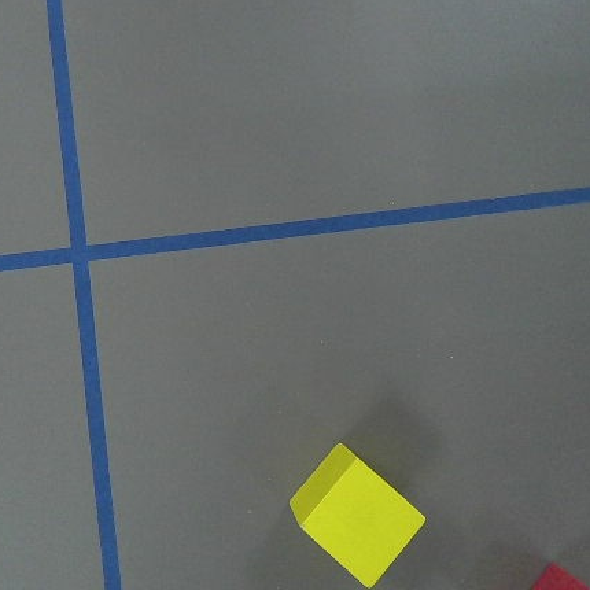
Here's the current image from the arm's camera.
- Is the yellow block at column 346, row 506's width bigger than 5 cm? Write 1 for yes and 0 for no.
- 1
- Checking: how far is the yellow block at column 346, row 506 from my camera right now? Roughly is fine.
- 14 in
